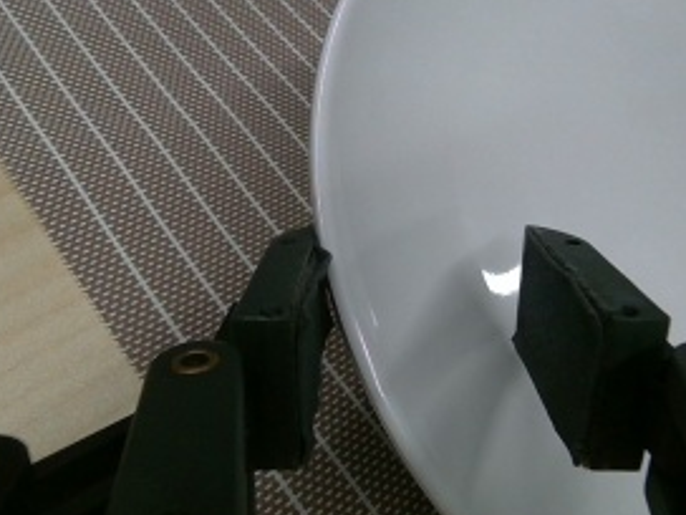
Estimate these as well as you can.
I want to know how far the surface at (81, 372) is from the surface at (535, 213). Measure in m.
0.111 metres
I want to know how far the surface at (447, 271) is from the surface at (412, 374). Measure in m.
0.021 metres
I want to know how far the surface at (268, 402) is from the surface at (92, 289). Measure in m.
0.087 metres
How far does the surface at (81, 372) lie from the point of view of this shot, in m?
0.132 metres
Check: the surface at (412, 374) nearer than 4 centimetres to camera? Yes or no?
no
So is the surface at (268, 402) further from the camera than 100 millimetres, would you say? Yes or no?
no
